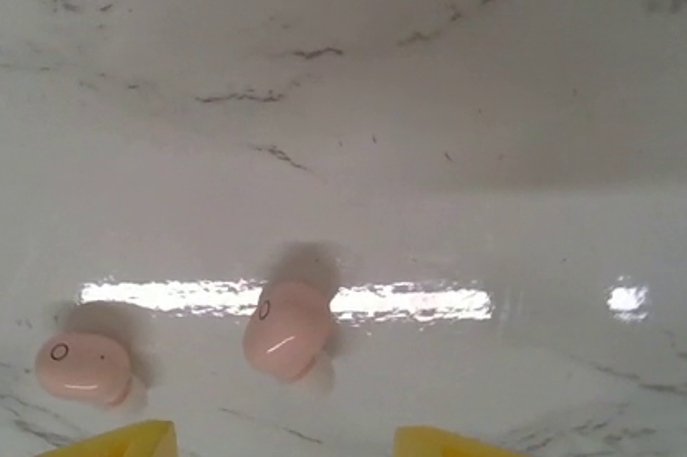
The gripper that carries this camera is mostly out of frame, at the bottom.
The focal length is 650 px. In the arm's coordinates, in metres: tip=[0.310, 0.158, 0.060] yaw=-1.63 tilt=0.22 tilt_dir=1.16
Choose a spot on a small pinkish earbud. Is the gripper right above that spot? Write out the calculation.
Small pinkish earbud: pixel (291, 324)
Where the gripper would land: (337, 286)
Gap right in the picture ≈ -0.008 m
Gap up in the picture ≈ -0.006 m
Picture right, in the arm's axes = (cos(yaw), sin(yaw)) = (cos(-1.63), sin(-1.63)) = (-0.059, -0.998)
Picture up, in the arm's axes = (-sin(yaw), cos(yaw)) = (0.998, -0.059)
Move = gap right × picture right + gap up × picture up = -0.008 × (-0.059, -0.998) + (-0.006) × (0.998, -0.059) = (-0.006, 0.008) m
Target = tip + move = (0.310, 0.158) + (-0.006, 0.008) = (0.304, 0.166) m
Length of the move = √((-0.006)² + 0.008²) = 0.010 m
Lined up (within 0.02 m)? 0.010 < 0.02, so yes
